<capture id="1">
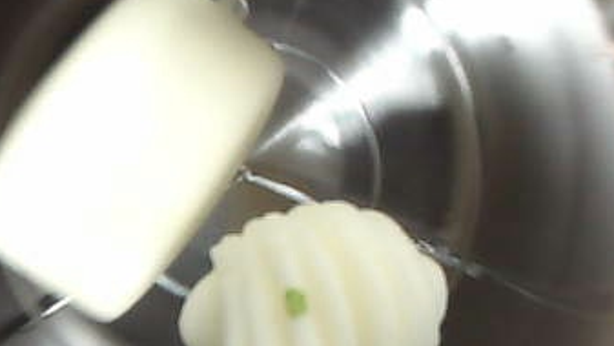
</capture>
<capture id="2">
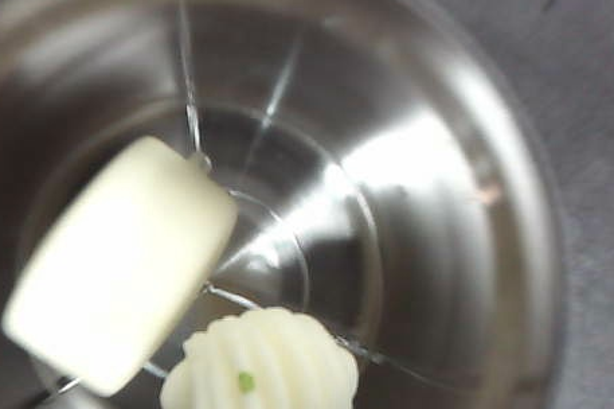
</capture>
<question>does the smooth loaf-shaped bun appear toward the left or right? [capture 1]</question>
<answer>left</answer>
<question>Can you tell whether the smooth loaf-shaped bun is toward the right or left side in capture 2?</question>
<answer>left</answer>
